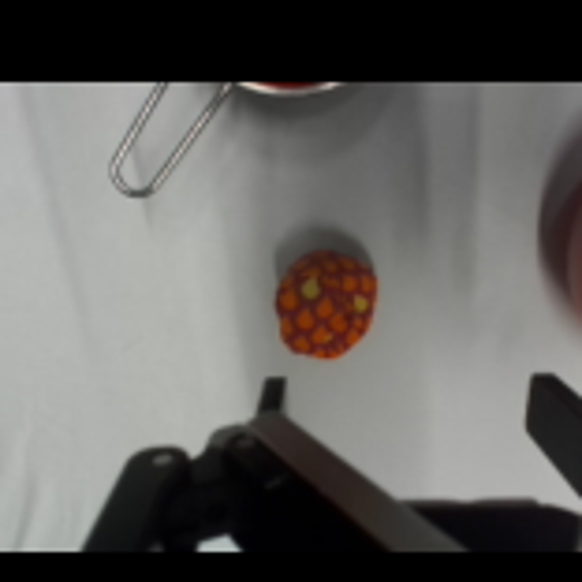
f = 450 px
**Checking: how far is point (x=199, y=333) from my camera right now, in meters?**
0.335 meters

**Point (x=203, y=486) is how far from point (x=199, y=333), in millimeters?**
242 millimeters

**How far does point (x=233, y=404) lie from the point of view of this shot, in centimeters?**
34.9 centimeters

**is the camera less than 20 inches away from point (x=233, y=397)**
Yes

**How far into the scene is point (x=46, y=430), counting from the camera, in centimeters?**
36.5 centimeters

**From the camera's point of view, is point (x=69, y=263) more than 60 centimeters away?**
No

